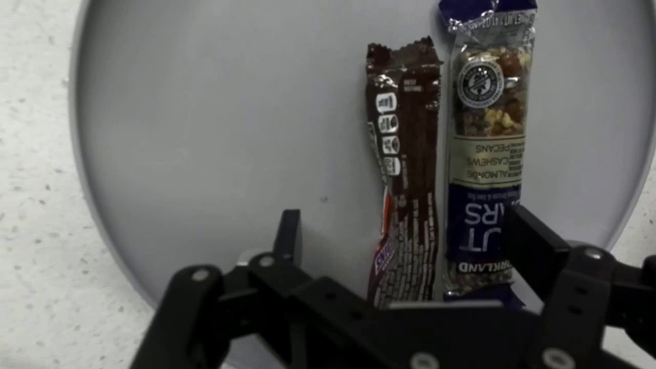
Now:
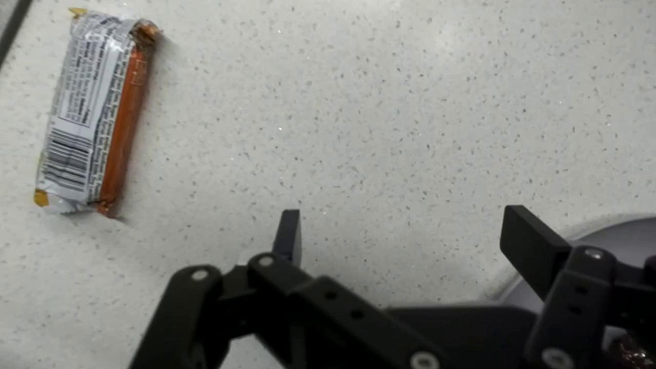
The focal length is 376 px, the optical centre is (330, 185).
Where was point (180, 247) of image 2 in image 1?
out of view
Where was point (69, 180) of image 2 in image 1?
out of view
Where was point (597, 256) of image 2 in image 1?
on the gripper
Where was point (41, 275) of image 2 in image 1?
out of view
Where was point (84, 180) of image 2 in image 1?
out of view
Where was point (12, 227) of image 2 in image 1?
out of view
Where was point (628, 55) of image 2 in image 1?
out of view
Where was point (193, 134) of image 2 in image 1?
out of view
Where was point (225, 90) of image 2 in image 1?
out of view
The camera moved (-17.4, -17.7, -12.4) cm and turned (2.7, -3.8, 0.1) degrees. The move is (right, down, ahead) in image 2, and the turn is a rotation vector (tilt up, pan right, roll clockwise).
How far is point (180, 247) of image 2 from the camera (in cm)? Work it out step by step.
Same point in image 1: out of view, so can't triangulate
Estimated depth ~ 25.2 cm
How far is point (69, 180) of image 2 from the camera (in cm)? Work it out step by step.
Same point in image 1: out of view, so can't triangulate
Estimated depth ~ 22.1 cm
